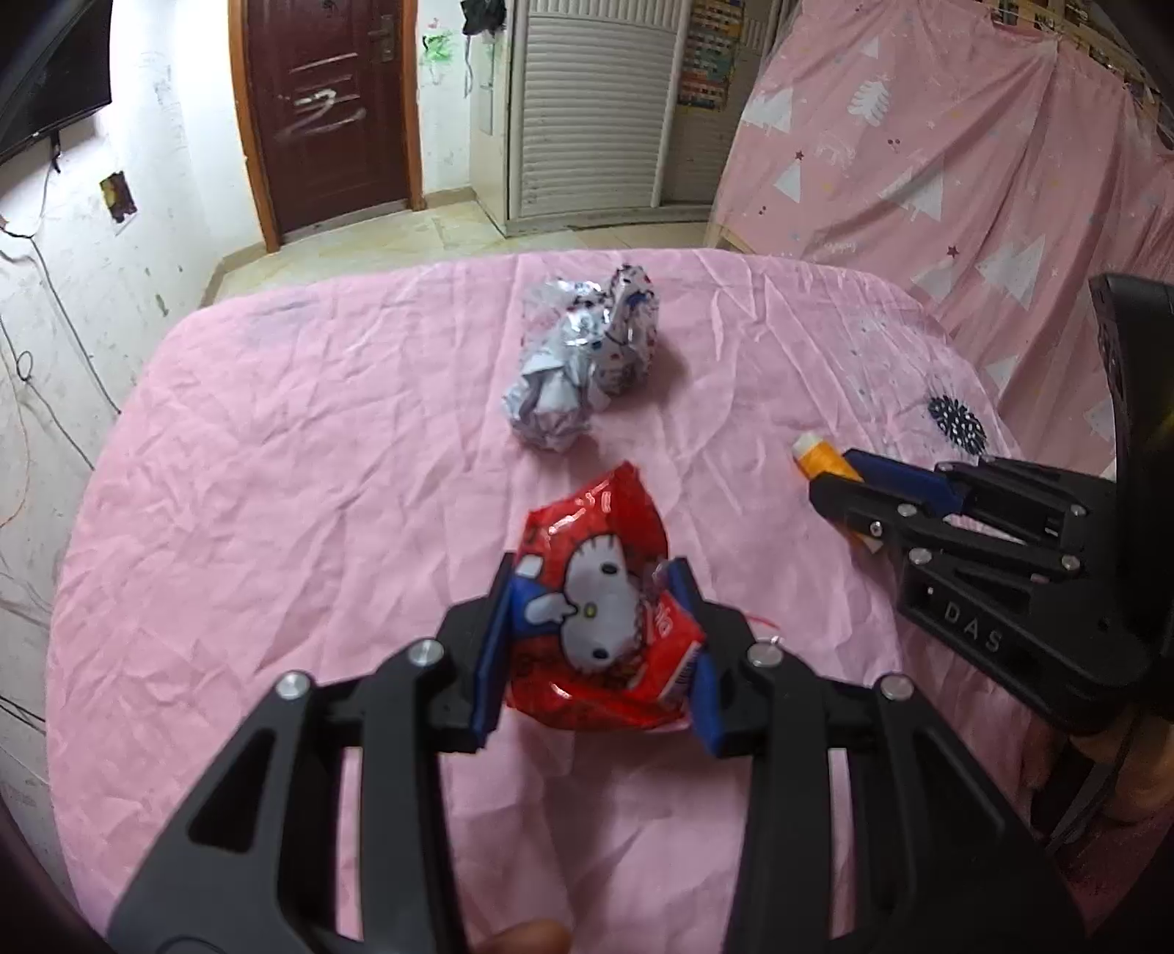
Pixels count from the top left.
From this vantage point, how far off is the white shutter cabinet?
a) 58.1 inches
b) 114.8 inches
a)
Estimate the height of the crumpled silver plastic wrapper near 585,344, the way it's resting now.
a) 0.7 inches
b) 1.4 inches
b)
